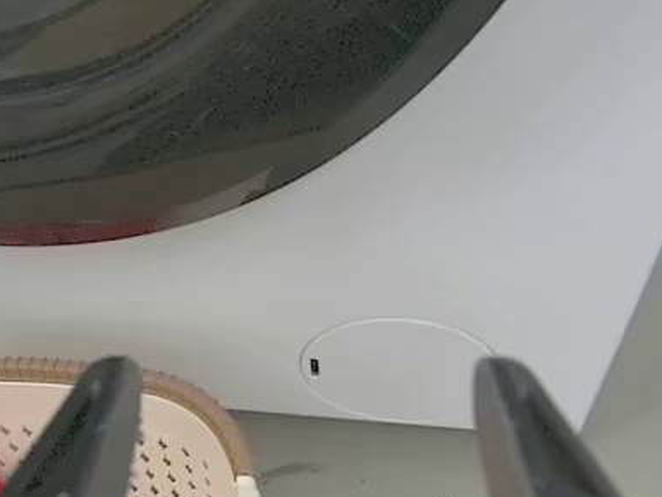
### In terms of depth, which comes first from the camera: the surface at (x=277, y=386) or the surface at (x=623, y=360)?
surface at (x=277, y=386)

### Distance, the surface at (x=386, y=417) to the surface at (x=298, y=418), in centimetres? Just the number.
7.3

### If I'm looking through this camera, how far away is the surface at (x=298, y=418), in centimetres? Just the number.
57.0

### Estimate depth: the surface at (x=83, y=217). Give it in centimetres. Just the number.
35.0

### Who is nearer to the camera, the surface at (x=501, y=215) or the surface at (x=386, y=417)?
surface at (x=501, y=215)

